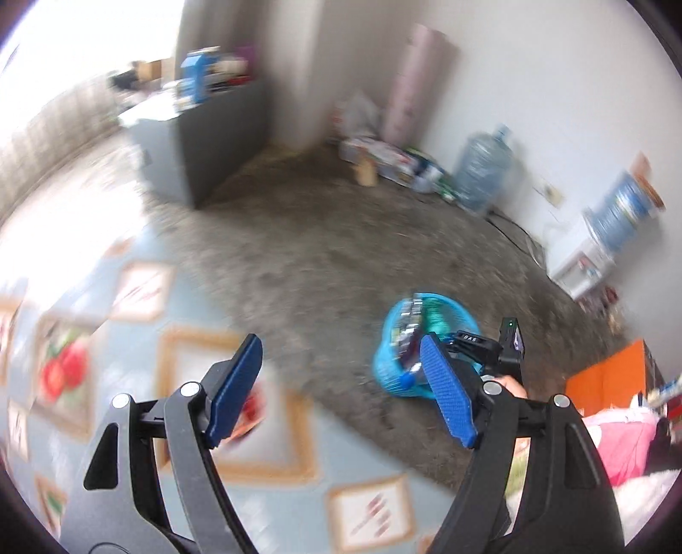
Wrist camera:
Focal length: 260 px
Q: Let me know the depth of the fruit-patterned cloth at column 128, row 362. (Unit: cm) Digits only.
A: 16.9
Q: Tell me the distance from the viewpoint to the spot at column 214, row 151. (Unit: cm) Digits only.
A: 84.4
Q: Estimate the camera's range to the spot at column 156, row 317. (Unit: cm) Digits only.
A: 20.1
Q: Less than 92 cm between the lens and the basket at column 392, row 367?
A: Yes
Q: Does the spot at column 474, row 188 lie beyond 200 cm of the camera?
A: No
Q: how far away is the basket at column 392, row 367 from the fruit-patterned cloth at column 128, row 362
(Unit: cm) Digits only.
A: 45.8
